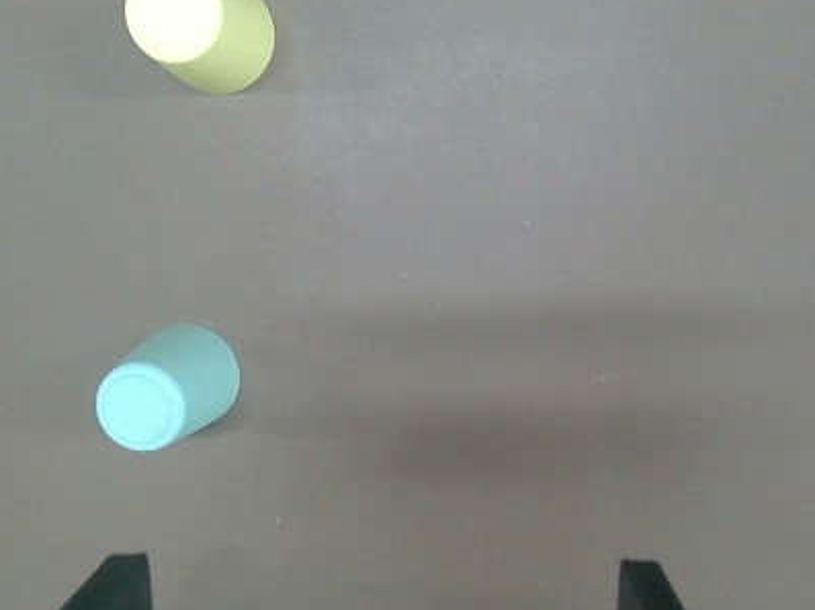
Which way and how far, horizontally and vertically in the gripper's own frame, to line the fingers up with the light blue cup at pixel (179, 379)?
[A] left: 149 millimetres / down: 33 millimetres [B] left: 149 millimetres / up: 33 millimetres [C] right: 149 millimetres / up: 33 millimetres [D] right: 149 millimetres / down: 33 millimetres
[A] left: 149 millimetres / down: 33 millimetres
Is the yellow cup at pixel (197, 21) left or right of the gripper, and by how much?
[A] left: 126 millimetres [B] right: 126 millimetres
[A] left: 126 millimetres
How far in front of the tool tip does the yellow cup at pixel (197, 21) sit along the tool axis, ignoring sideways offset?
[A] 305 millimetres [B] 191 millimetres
[A] 305 millimetres
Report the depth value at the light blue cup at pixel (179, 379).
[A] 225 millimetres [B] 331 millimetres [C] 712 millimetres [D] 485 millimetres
[D] 485 millimetres
